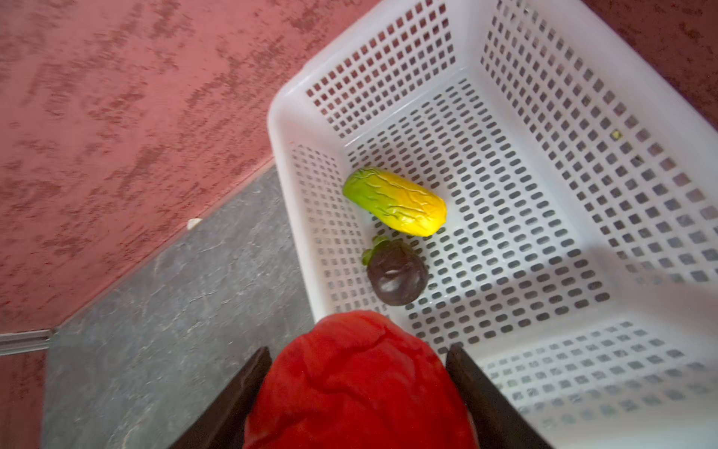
To reach the red fruit seen at (357, 384) in this image, which way should the yellow-green fruit seen at (396, 202) go vertically? down
With respect to the camera, is the yellow-green fruit seen at (396, 202) moved farther or closer when it's brought to the red fruit seen at (357, 384)? closer
